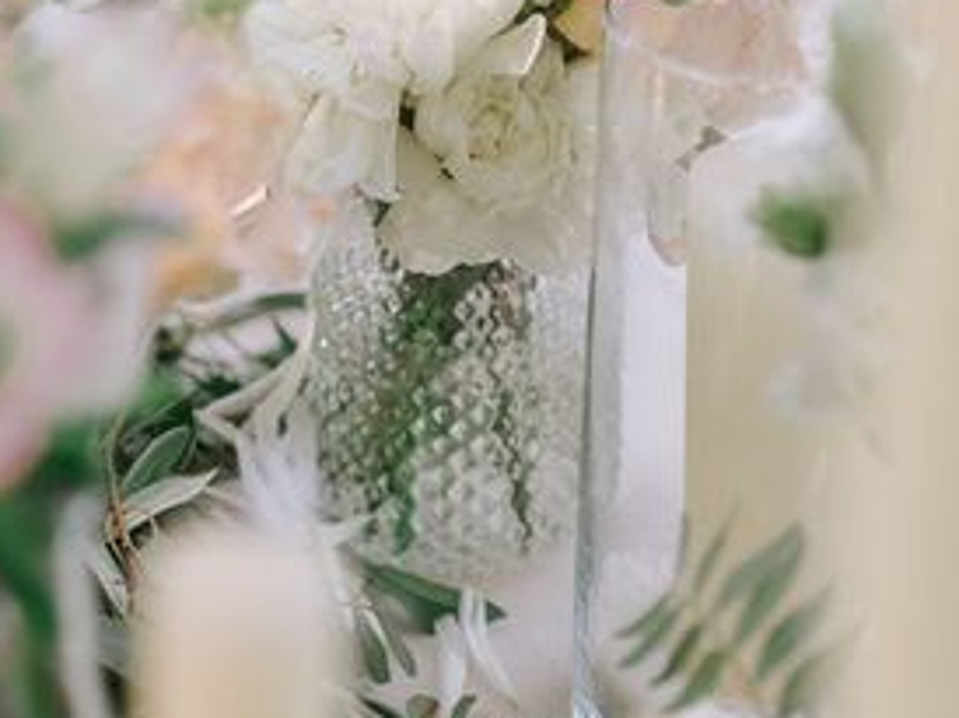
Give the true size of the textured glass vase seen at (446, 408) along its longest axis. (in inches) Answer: 3.9
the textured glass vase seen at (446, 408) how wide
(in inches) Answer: 2.7
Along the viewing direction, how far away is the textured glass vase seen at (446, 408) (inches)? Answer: 33.3
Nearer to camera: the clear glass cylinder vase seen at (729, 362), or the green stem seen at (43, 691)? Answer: green stem
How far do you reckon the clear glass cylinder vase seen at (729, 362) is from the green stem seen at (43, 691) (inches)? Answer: 9.0
